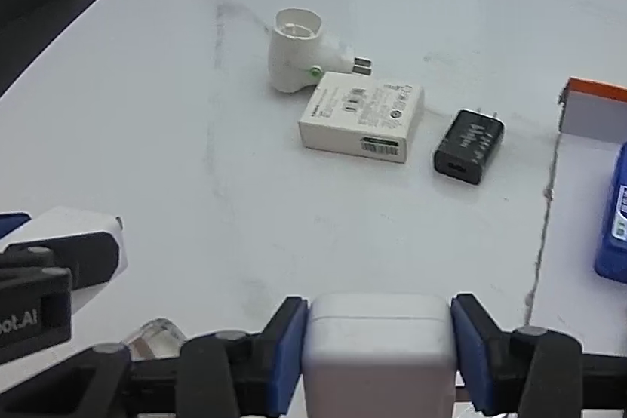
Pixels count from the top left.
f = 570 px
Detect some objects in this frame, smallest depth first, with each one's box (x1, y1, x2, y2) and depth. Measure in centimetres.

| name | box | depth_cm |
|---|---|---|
| black charger | [433, 110, 505, 185] | 36.4 |
| white cardboard box | [299, 72, 423, 163] | 38.3 |
| white plug adapter | [268, 8, 372, 94] | 40.8 |

